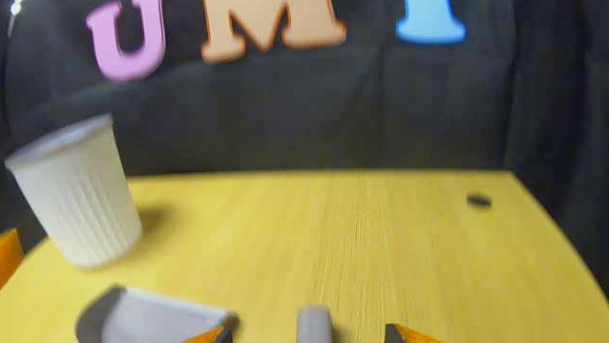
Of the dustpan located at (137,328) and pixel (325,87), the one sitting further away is pixel (325,87).
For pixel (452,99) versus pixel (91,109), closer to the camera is pixel (452,99).
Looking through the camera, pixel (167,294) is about 317 millimetres away.
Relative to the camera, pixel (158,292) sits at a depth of 320 millimetres.
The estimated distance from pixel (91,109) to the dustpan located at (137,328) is 557 millimetres.
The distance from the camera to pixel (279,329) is 266 millimetres.
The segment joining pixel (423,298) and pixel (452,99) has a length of 372 millimetres.
